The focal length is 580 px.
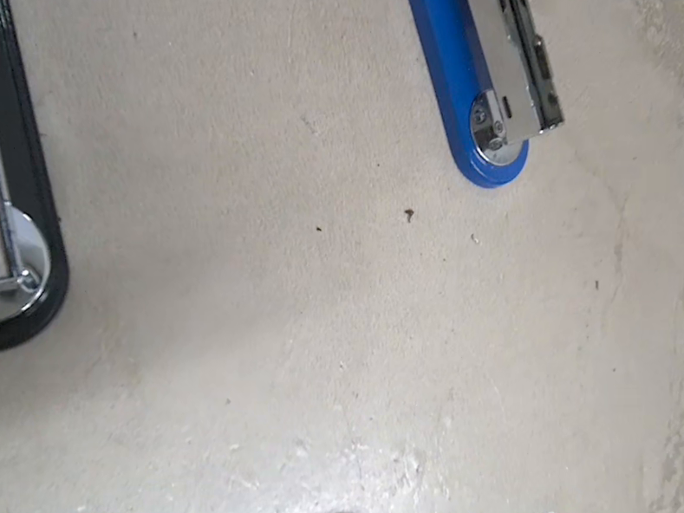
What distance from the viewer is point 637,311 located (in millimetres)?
279

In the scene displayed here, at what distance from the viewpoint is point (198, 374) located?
181mm

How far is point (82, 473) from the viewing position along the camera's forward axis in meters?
0.17

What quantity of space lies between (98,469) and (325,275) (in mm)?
87

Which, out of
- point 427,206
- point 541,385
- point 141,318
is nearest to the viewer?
point 141,318

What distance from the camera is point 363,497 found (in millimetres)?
204

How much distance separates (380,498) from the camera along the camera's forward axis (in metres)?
0.21

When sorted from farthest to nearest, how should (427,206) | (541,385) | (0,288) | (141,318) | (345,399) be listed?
(541,385)
(427,206)
(345,399)
(141,318)
(0,288)

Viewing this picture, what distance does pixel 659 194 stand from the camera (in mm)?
290

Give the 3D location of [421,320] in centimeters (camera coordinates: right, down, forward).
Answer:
(3.1, 2.3, 21.9)

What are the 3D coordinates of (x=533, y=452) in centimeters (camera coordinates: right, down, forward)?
(8.3, 7.9, 24.2)

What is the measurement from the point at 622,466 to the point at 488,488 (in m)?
0.09

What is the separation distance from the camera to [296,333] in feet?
0.64

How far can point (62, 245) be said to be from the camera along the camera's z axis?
16.3cm

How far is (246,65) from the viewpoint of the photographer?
193mm

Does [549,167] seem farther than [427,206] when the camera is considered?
Yes

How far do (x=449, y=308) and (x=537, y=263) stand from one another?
0.170ft

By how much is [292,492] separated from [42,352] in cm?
8.6

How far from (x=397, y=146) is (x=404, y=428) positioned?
9.8 centimetres

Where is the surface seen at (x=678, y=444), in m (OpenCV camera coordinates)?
(0.177, 0.093, 0.290)

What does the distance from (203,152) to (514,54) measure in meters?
0.12

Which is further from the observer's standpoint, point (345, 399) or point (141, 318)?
point (345, 399)

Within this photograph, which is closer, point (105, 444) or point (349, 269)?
point (105, 444)
